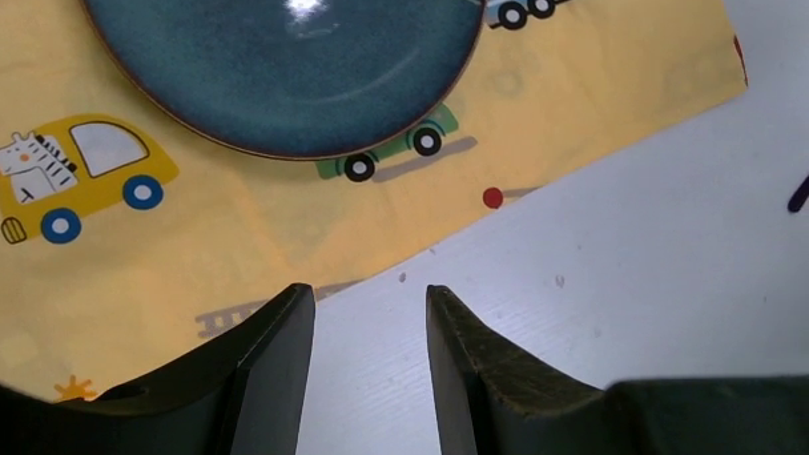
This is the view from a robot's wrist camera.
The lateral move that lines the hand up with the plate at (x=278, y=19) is 52 mm left.
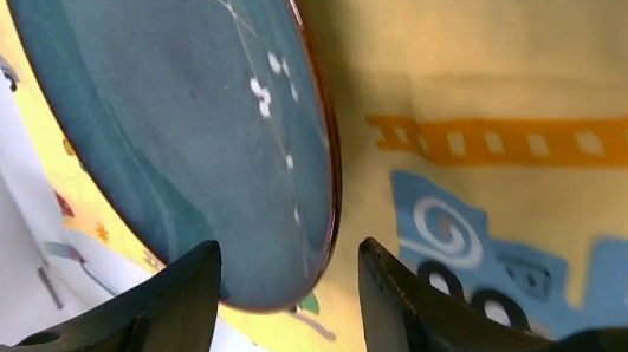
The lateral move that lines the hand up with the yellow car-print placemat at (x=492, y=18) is 49 mm right.
